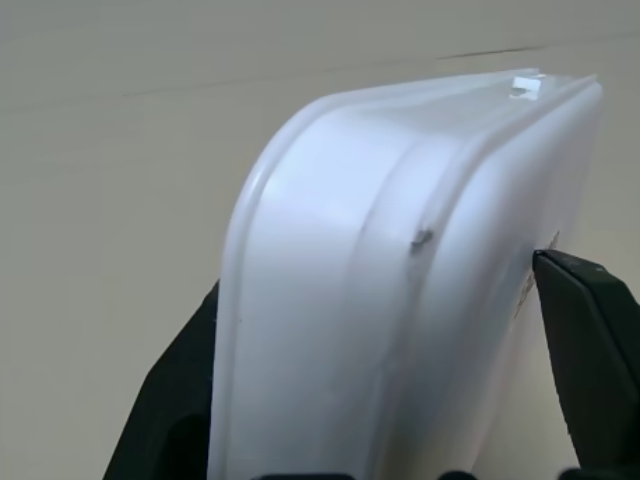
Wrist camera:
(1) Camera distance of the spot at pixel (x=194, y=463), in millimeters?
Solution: The depth is 78 mm.
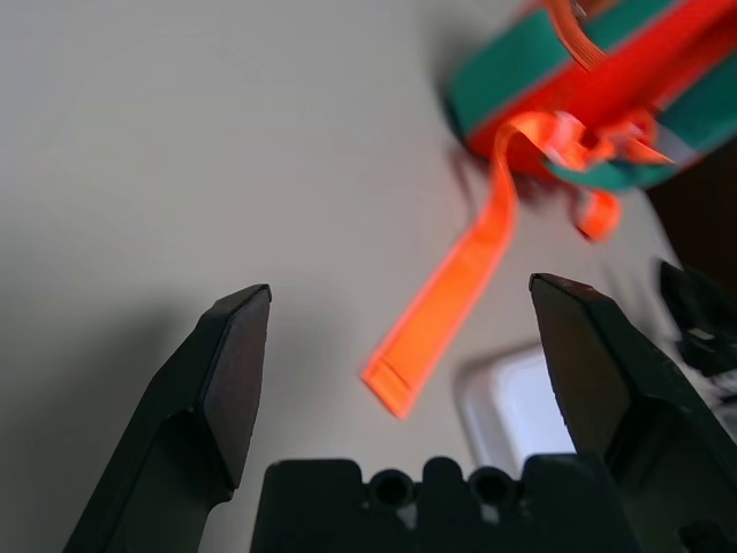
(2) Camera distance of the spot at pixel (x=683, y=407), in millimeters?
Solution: The depth is 69 mm.
